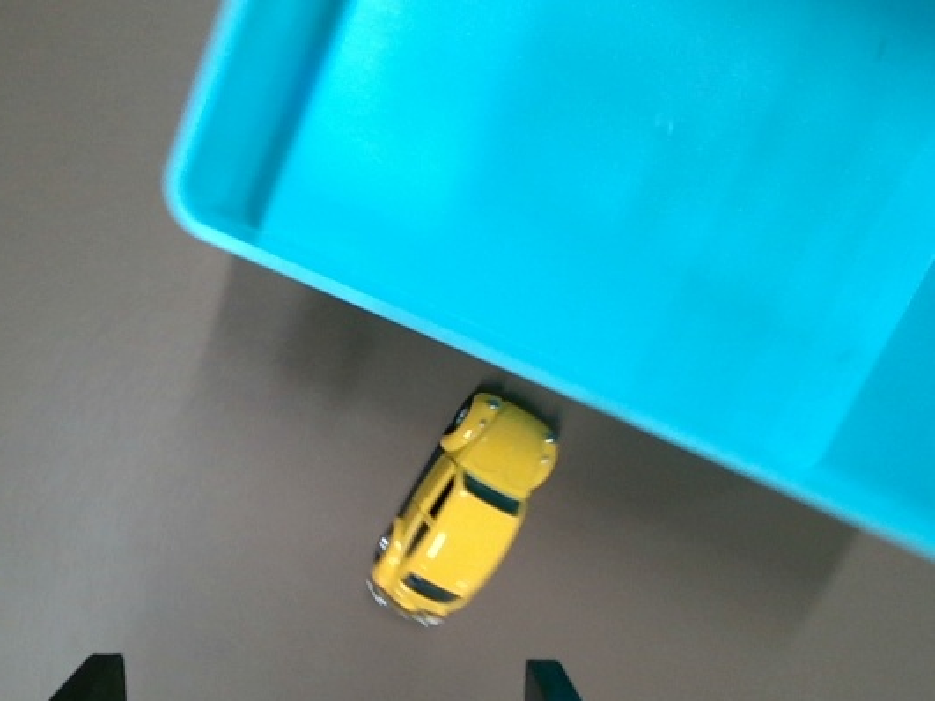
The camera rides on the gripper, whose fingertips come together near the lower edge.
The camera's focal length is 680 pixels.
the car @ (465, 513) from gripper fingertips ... 14.1 centimetres
